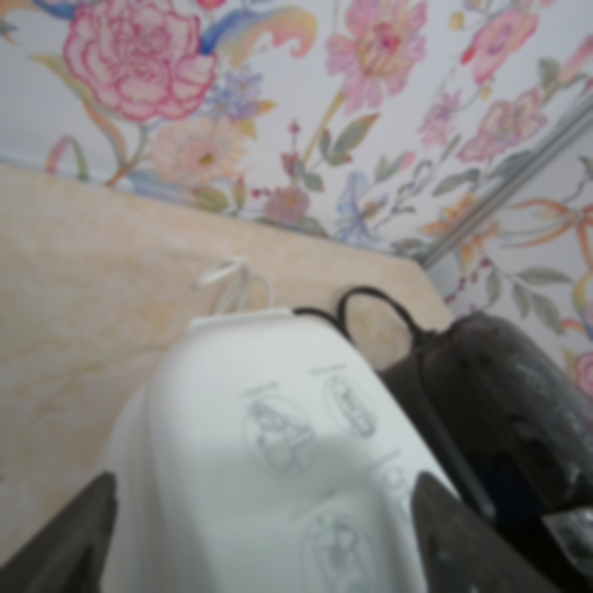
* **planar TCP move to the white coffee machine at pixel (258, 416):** left: 0.2 cm, then up: 1.3 cm
